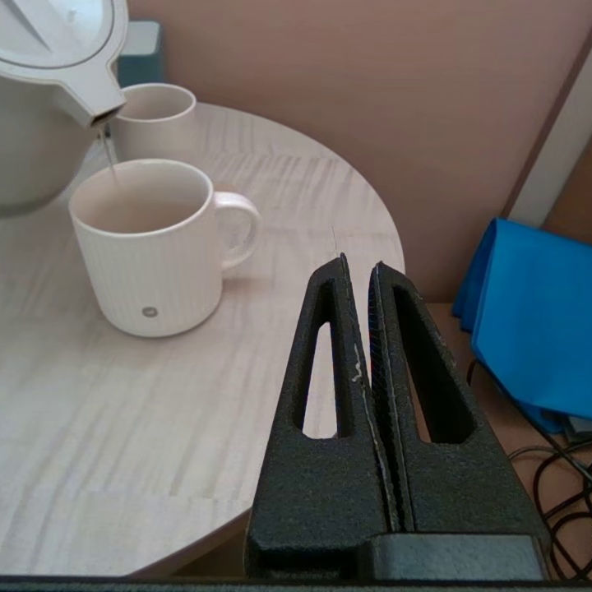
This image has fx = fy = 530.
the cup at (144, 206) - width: 123 mm
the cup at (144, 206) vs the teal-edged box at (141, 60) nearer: the cup
